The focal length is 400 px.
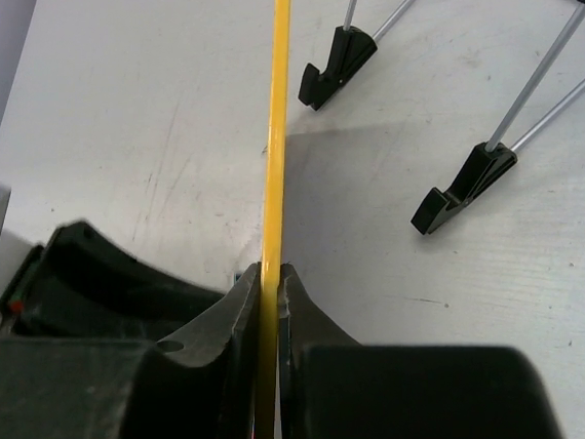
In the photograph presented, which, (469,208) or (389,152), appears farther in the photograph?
(389,152)

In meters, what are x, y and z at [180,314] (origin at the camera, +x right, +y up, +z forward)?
(-0.072, -0.061, 0.255)

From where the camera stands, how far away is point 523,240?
242mm

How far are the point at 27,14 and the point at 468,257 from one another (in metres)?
0.913

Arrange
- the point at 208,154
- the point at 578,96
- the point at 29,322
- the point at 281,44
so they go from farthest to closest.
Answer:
the point at 208,154 > the point at 578,96 > the point at 29,322 > the point at 281,44

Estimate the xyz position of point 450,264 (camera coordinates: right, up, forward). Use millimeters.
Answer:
(102, -29, 260)

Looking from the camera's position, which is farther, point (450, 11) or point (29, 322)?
point (450, 11)

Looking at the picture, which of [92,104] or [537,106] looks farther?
[92,104]

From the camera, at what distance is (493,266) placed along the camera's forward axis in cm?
24.7

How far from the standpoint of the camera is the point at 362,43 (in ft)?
1.040

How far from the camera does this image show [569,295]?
0.732 ft

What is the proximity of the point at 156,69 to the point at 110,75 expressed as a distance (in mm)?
98

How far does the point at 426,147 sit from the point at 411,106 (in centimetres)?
3.7

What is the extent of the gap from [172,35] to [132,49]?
76 mm

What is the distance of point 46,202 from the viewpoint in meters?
0.551

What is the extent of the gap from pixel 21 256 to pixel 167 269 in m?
0.186

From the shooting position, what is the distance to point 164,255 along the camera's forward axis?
0.401m

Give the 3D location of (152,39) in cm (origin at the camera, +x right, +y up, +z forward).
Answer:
(-17.7, 22.8, 50.9)

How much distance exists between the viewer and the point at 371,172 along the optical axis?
0.306 metres

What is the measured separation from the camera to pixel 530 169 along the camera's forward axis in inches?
9.82

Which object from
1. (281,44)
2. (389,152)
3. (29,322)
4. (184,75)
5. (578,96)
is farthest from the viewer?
(184,75)

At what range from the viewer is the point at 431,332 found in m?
0.255

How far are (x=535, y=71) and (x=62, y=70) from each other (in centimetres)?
64.9
